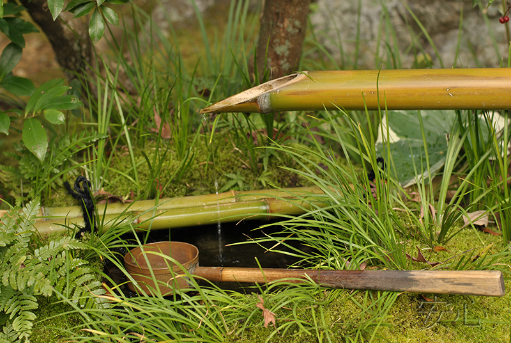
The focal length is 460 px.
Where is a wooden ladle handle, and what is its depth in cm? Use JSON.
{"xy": [371, 279], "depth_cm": 48.1}
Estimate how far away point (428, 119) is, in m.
0.719
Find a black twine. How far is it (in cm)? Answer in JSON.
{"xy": [83, 203], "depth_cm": 58.2}
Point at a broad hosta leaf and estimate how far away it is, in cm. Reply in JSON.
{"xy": [414, 143], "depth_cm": 70.0}
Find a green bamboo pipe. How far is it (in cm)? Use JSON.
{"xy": [181, 210], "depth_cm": 61.9}
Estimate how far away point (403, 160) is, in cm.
68.8
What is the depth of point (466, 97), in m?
0.530
